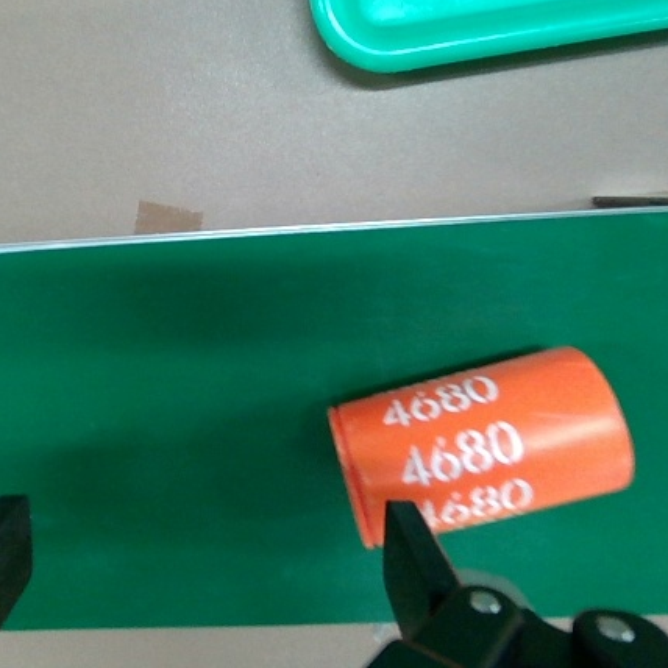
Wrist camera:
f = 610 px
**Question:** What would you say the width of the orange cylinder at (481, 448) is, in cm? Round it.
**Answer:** Roughly 4 centimeters.

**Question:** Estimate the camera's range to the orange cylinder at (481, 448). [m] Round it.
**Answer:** Roughly 0.18 meters.

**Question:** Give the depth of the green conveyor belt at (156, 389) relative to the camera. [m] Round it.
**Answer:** Roughly 0.21 meters.

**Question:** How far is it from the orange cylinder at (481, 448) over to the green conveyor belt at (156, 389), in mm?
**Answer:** Roughly 107 millimeters.

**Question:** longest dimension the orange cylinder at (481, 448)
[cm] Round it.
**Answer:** Roughly 8 centimeters.

